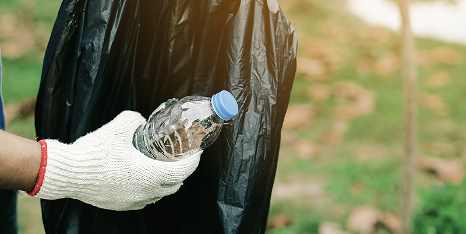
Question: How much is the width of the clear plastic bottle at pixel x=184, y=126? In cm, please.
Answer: 7.4 cm

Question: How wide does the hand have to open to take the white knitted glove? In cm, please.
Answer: 10.4 cm

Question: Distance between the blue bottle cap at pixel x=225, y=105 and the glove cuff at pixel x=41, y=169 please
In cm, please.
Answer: 21.4 cm

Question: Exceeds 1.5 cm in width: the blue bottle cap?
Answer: Yes

